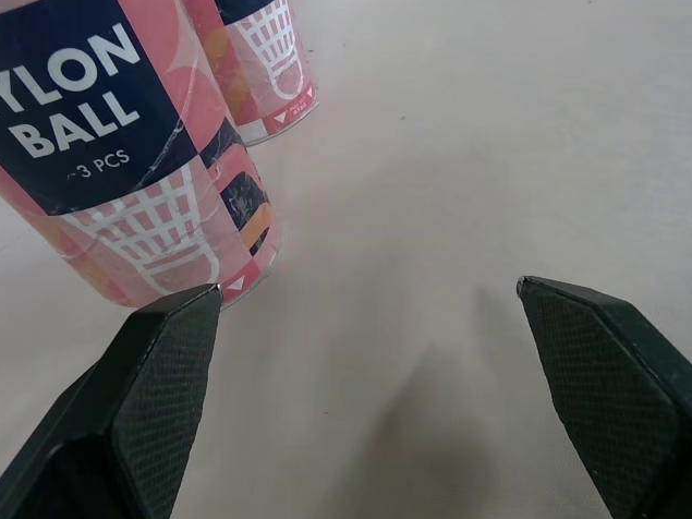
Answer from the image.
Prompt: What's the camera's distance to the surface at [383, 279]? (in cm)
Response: 13.3 cm

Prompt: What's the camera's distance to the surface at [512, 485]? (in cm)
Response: 8.6 cm

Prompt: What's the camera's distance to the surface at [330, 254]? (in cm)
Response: 14.4 cm

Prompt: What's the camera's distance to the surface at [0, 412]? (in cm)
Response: 12.5 cm

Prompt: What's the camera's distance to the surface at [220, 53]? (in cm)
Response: 17.2 cm

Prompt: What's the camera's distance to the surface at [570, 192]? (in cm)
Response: 14.3 cm

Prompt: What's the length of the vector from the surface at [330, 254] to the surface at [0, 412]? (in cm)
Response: 10.9 cm

